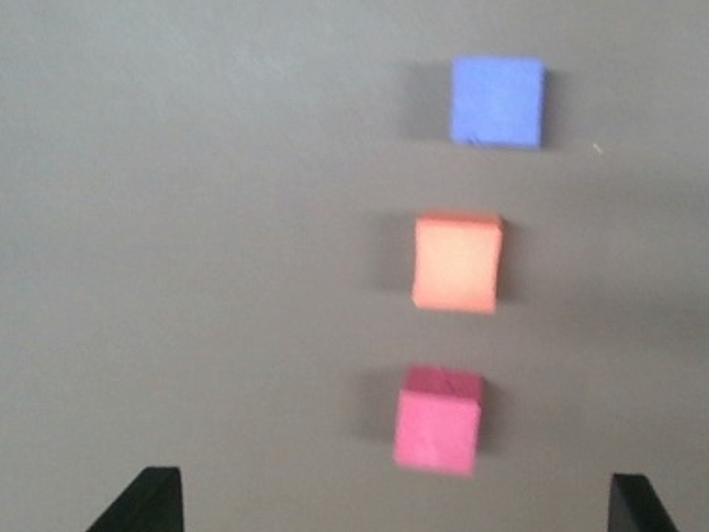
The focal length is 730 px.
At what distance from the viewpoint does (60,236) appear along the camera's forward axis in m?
0.64

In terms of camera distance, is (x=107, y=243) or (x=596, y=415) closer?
(x=596, y=415)

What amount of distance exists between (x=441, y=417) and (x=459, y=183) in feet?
0.59

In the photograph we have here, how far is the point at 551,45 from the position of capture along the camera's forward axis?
20.94 inches

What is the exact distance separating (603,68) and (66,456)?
1.858 ft

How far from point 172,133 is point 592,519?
1.563 ft

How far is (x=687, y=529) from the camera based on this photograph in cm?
59.2

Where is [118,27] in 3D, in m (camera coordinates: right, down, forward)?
(-0.185, -0.189, 0.589)

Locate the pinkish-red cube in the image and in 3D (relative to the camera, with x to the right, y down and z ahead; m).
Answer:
(441, 422), at (0.067, 0.119, 0.551)

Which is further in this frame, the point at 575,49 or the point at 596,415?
the point at 596,415

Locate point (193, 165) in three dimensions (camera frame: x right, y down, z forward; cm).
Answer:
(-12.9, -8.2, 60.2)

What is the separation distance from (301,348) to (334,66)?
0.763 ft

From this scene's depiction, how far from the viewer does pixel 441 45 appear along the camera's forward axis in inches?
21.53

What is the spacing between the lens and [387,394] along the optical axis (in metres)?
0.61

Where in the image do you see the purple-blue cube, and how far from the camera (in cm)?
[499, 103], 49.2 cm

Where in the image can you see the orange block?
[459,262]

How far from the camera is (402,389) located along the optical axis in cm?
55.8

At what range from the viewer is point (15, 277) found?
65.1 centimetres

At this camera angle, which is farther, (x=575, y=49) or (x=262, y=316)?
(x=262, y=316)

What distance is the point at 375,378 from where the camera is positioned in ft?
2.01
